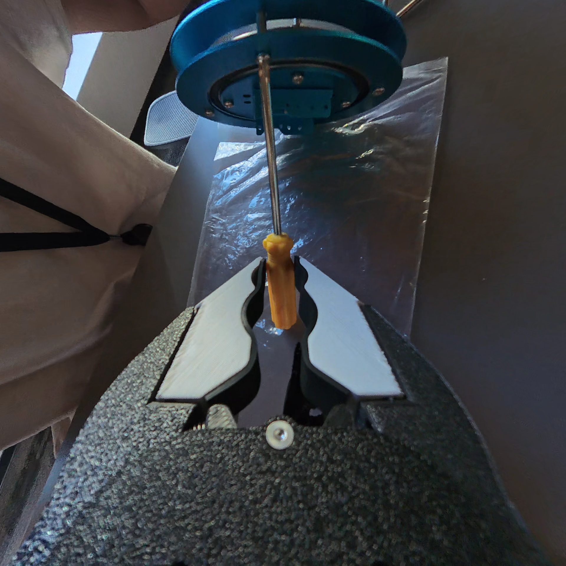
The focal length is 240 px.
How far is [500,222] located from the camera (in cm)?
14.2

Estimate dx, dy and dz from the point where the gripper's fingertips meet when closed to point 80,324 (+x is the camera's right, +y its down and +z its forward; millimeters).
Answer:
(-200, 56, 83)

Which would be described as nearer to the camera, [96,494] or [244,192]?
[96,494]

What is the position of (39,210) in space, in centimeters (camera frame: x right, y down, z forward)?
(-22.2, -6.6, 21.6)

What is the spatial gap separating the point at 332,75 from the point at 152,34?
1.784 metres

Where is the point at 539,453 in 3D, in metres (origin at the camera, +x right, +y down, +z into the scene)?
(0.134, 0.089, 0.124)

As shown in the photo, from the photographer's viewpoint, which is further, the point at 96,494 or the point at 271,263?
the point at 271,263

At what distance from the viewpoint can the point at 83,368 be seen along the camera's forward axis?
25.2 centimetres

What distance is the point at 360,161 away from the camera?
0.174 metres

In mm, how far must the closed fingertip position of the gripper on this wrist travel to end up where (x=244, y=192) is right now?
87

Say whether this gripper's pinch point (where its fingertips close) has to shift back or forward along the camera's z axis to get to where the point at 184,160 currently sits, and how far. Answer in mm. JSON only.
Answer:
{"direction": "forward", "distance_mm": 80}

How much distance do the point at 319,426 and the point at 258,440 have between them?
130 mm

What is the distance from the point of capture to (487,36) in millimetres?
155

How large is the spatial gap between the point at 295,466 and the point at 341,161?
18.8cm

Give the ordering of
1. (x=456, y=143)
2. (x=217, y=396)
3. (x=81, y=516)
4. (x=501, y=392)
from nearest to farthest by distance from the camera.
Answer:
(x=81, y=516) → (x=217, y=396) → (x=501, y=392) → (x=456, y=143)

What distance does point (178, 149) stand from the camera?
3.741 ft

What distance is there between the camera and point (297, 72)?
0.104 metres

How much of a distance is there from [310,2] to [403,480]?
0.141 m

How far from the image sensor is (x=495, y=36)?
6.06 inches

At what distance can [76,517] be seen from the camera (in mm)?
42

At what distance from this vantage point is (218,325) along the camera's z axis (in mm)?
86

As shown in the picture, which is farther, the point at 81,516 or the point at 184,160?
the point at 184,160

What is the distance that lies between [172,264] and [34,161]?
0.152 metres

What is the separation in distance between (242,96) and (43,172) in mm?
225

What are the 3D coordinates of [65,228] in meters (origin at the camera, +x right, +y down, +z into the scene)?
(-0.220, -0.055, 0.240)

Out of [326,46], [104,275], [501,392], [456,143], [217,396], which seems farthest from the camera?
[104,275]

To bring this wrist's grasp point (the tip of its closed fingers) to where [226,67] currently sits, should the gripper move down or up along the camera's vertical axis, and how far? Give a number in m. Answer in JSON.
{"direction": "up", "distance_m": 0.075}
